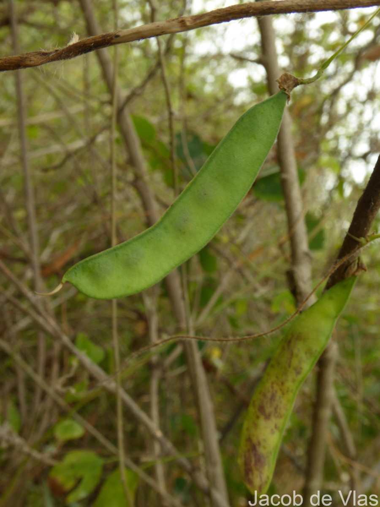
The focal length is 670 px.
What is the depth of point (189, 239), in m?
0.18
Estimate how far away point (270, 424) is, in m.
0.19
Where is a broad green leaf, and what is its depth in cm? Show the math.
Position in the image: (77, 472)
Opposite edges: (63, 490), (96, 453)
Size in the image = sqrt((96 - 63)^2 + (490 - 453)^2) = 50 px
Actual size: about 2.3 cm
Depth = focal length * actual size / size in the image = 670 * 2.3 / 50 = 30.8 cm
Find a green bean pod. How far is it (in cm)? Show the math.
Position in the image: (186, 211)
Opposite edges: (95, 297), (285, 103)
Size in the image = sqrt((285 - 95)^2 + (297 - 103)^2) = 272 px
Actual size: about 7.1 cm
Depth = focal length * actual size / size in the image = 670 * 7.1 / 272 = 17.5 cm
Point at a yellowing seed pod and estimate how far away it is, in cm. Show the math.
Position in the image: (286, 385)
Opposite edges: (244, 481), (352, 276)
Size in the image = sqrt((352 - 244)^2 + (481 - 276)^2) = 232 px
Actual size: about 6.7 cm
Depth = focal length * actual size / size in the image = 670 * 6.7 / 232 = 19.3 cm
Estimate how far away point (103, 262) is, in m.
0.18
